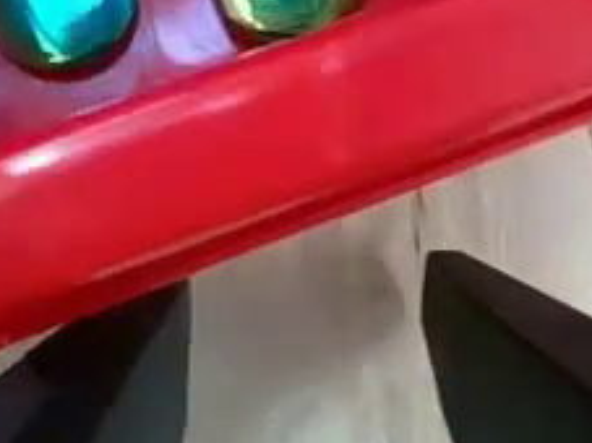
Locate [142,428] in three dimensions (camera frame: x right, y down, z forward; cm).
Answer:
(-1.3, 1.8, 7.4)

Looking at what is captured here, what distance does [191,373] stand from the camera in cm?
11.2

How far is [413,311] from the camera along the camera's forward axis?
0.378 ft

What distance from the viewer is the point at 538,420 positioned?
0.080 m

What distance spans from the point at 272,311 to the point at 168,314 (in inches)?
1.15

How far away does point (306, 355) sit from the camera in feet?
0.373

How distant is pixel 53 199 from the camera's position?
0.199 ft

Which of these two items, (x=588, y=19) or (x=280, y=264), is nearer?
(x=588, y=19)

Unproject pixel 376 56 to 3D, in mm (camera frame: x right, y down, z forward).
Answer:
(6, -12, 62)

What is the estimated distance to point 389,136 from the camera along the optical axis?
0.206 feet

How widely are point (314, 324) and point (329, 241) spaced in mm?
11

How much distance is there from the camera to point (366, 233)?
114mm

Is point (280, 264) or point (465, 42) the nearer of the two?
point (465, 42)

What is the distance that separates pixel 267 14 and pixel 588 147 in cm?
4.8

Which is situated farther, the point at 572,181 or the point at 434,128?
the point at 572,181

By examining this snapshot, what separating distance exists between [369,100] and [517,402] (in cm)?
3.7

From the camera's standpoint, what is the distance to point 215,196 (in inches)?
2.42

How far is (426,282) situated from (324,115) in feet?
0.173

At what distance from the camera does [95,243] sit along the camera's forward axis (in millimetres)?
61

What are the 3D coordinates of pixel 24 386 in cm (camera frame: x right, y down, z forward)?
(-2.2, 1.3, 6.9)

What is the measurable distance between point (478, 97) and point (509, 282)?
0.039 metres
